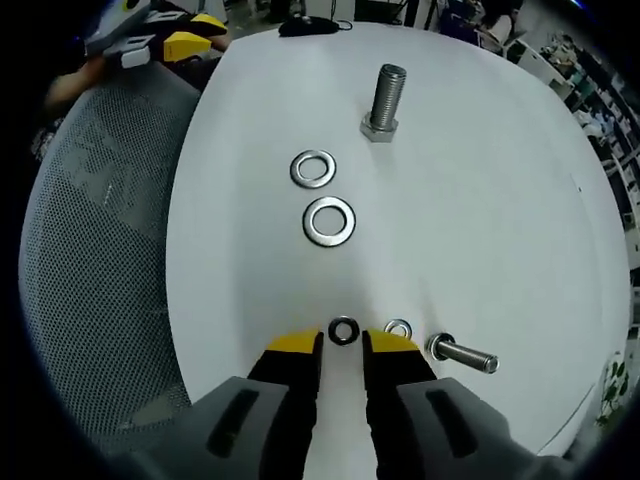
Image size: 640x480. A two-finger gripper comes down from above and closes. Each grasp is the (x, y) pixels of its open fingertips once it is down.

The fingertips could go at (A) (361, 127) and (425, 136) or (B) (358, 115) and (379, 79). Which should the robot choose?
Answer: B

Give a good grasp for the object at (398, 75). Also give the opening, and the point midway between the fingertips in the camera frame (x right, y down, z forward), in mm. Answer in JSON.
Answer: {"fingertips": [[362, 88], [411, 116]], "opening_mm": 47, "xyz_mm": [41, -105, 132]}

